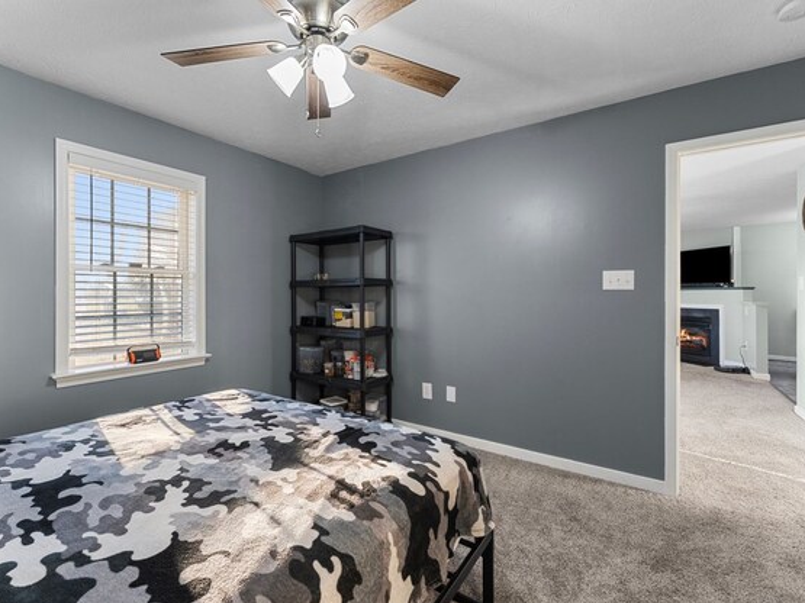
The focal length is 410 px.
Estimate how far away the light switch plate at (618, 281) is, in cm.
264.5
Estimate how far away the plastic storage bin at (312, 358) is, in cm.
371.5
